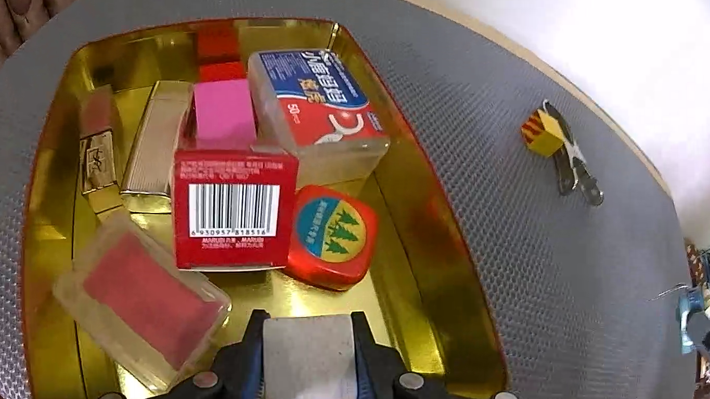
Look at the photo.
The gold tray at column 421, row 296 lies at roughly 16.2 centimetres from the camera.
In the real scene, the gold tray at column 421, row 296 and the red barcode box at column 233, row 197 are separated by 11.2 centimetres, point to point.
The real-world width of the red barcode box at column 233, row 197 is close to 4.3 centimetres.
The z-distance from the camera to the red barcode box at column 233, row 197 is 10.9 centimetres.
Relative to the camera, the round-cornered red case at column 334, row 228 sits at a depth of 15.3 centimetres.
